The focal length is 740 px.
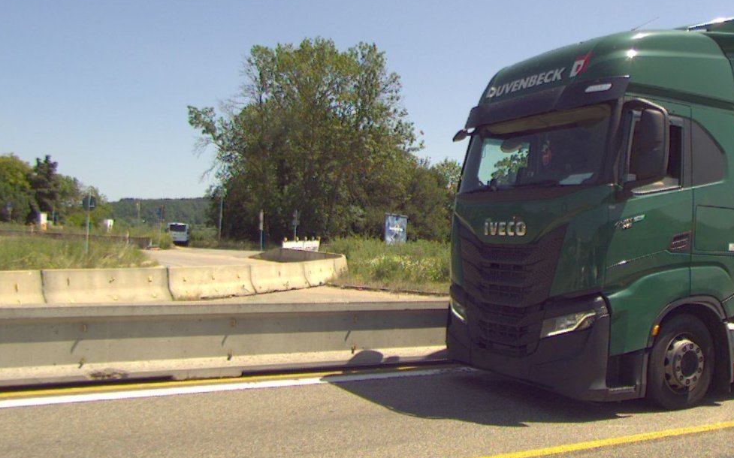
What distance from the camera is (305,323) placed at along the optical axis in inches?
342

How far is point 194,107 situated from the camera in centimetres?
6541

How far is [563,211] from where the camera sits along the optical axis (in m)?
7.36

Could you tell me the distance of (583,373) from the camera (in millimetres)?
7142

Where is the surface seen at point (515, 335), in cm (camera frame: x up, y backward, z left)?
(-113, -801, -164)

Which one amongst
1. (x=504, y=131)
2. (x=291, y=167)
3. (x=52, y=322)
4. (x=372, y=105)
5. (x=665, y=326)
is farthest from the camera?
(x=291, y=167)

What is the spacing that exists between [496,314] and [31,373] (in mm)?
4804

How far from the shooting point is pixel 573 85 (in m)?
7.78

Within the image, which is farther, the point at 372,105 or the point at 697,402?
the point at 372,105

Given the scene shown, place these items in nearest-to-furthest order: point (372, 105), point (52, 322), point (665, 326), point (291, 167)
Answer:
point (665, 326) → point (52, 322) → point (372, 105) → point (291, 167)

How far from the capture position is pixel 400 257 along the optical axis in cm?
2545

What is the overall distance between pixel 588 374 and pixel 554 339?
0.61m

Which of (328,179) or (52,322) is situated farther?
(328,179)

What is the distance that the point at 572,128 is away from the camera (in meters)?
8.04

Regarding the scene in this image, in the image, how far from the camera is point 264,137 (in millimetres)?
67018

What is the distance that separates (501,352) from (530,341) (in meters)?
0.43

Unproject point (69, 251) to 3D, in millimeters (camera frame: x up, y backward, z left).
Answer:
(-890, -30228, 11683)

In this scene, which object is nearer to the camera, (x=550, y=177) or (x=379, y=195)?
(x=550, y=177)

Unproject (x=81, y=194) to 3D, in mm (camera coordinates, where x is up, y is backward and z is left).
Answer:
(1263, -29687, 10994)

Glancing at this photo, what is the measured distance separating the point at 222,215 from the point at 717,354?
74.6 metres

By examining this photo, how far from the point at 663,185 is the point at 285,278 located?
58.3 feet

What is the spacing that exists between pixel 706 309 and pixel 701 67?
2331 millimetres

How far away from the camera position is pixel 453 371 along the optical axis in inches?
344
